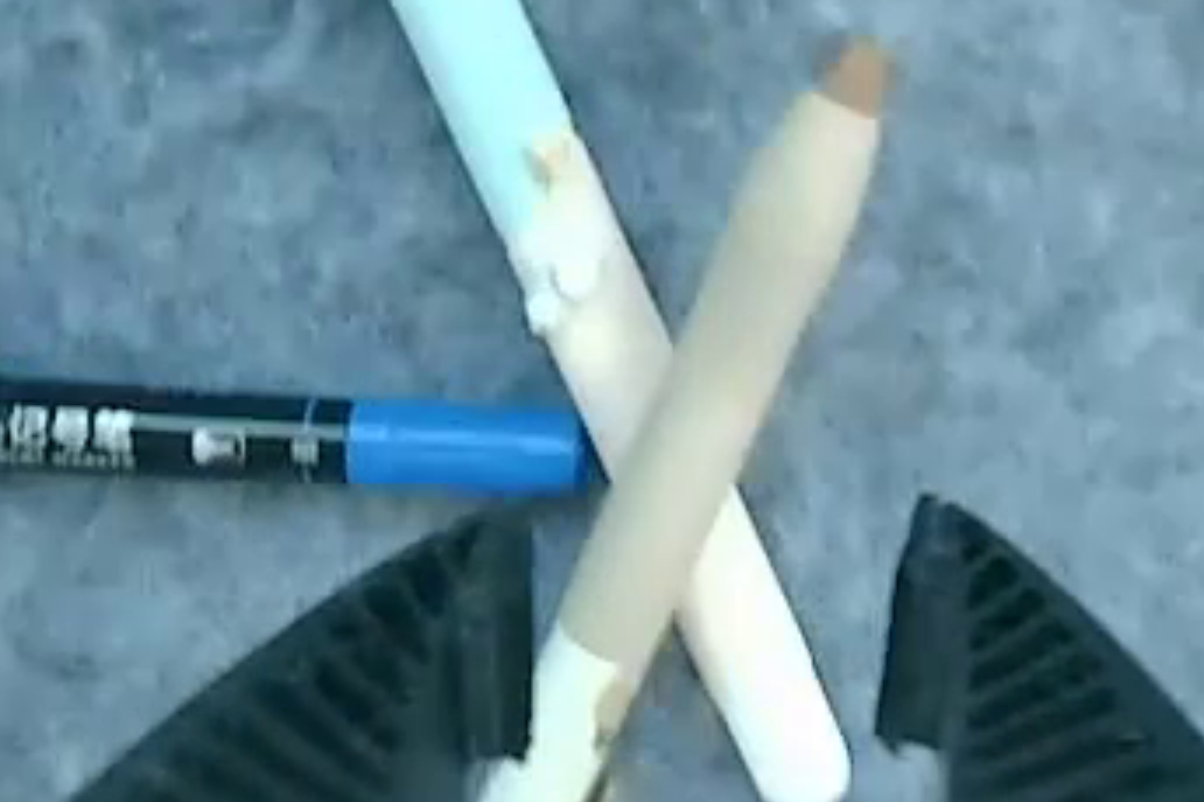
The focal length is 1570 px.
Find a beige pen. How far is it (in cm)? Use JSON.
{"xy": [775, 260], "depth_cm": 15.7}
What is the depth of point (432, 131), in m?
0.175
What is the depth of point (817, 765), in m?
0.176
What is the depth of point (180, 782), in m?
0.095
